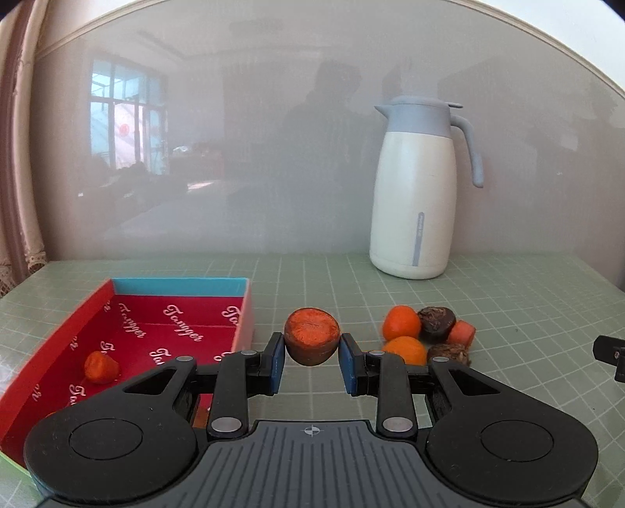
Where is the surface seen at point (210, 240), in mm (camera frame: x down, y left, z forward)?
(-55, 187, 514)

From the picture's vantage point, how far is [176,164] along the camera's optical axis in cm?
45.9

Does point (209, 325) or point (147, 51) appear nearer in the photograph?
point (209, 325)

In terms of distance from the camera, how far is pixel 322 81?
1.359 ft

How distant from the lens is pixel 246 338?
0.240m

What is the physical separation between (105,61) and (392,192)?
62.1cm

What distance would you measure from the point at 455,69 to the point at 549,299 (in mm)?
433

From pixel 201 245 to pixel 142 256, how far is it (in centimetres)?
13.6

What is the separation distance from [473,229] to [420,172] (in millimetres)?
234

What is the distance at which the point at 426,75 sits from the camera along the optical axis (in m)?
0.405

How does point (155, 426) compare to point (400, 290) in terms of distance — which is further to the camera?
point (400, 290)

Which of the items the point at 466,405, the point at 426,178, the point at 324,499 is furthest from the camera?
the point at 426,178

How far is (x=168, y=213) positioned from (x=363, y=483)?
545 mm

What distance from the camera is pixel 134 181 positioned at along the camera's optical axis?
1.522 ft

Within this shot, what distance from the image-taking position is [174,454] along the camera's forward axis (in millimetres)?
47

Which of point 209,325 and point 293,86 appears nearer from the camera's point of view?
point 209,325

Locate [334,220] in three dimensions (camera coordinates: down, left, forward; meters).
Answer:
(-0.086, -0.040, 0.507)

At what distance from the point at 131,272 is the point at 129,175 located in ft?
0.640

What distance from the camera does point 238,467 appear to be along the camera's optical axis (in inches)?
1.82

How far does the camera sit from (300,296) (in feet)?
1.218

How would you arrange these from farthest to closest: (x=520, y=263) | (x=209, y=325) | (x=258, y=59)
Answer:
(x=520, y=263) → (x=258, y=59) → (x=209, y=325)

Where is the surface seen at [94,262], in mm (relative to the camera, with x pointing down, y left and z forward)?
(-15, 431, 461)

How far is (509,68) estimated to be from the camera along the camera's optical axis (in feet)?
1.254
